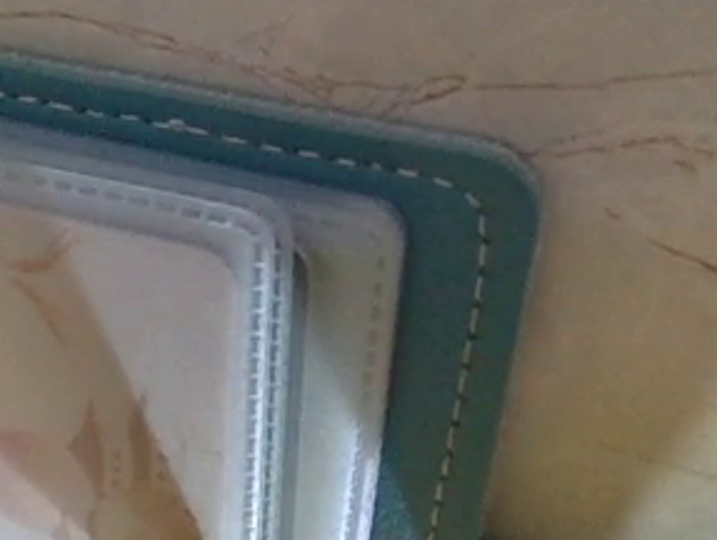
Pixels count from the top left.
Q1. Looking at this photo, what's the depth of point (316, 308)?
A1. About 7.8 cm from the camera.

Q2. Guess how far point (128, 53) is from the lens.
A2. Around 7.8 cm.

Q3. how far is it point (316, 308) to point (208, 283)
A3. It comes to 0.9 cm.

Q4. Range to point (66, 278)?
A4. About 7.9 cm from the camera.

Q5. what depth is point (13, 171) at
A5. It's about 7.6 cm away.

